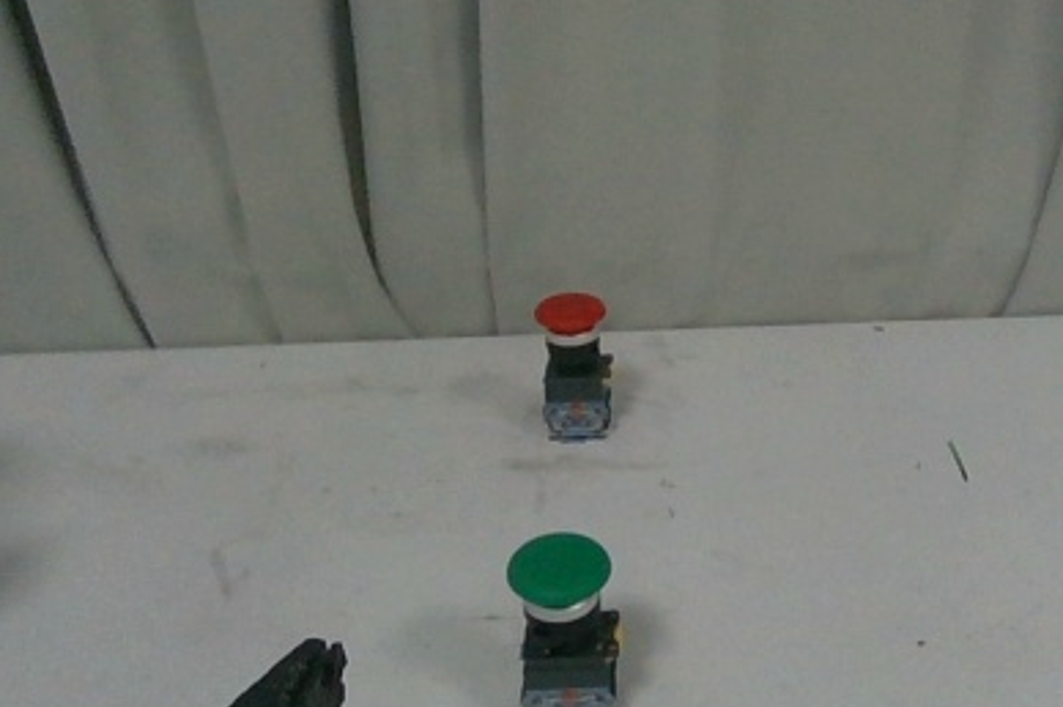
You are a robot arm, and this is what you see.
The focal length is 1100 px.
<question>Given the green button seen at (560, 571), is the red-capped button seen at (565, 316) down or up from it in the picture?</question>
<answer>up</answer>
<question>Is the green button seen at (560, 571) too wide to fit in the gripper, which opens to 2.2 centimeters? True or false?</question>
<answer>true</answer>
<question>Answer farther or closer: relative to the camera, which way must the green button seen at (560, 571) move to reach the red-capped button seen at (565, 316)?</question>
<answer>farther</answer>
